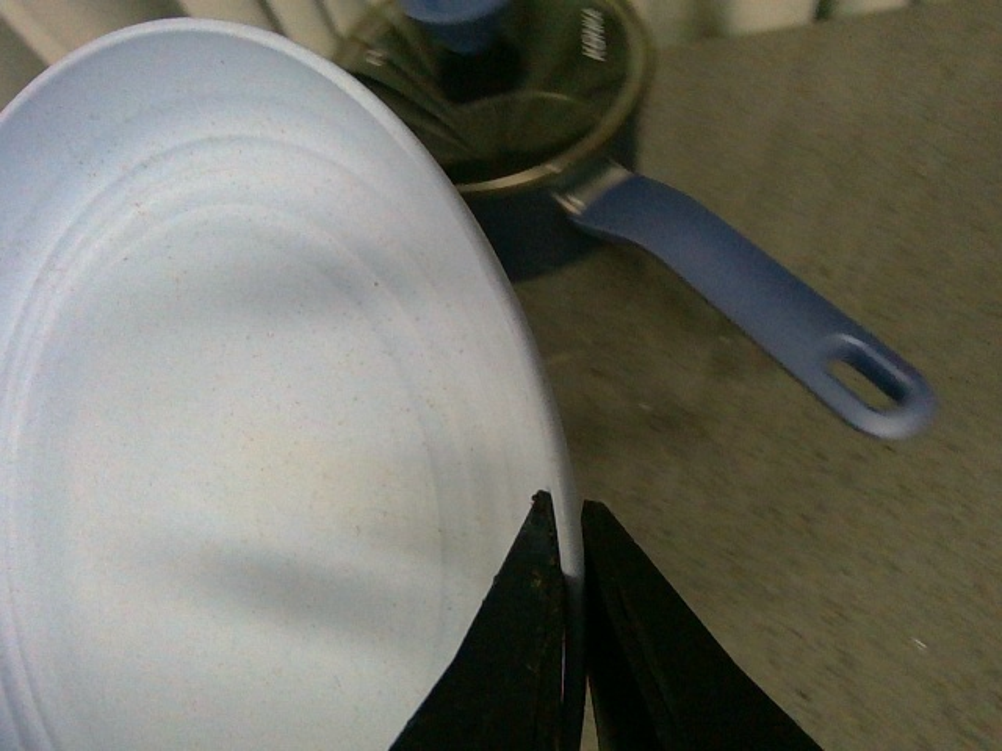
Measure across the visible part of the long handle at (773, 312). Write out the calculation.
Physical size ~ 17.6 cm
Opposite edges: (591, 180), (925, 423)
Size in the image = sqrt((925 - 591)**2 + (423 - 180)**2) = 413 px
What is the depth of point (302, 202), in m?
0.137
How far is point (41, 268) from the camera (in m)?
0.174
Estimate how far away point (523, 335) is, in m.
0.085
